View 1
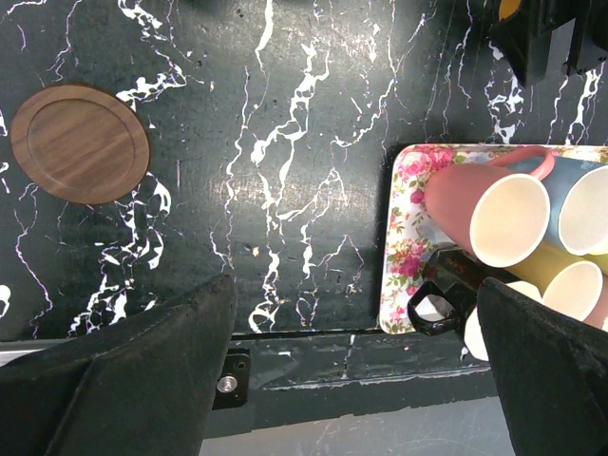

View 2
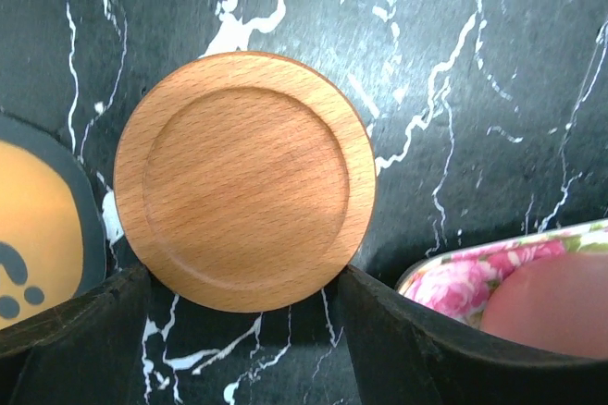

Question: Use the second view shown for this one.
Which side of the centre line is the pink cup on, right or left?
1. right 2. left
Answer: 1

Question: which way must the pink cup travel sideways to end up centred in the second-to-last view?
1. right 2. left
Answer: 2

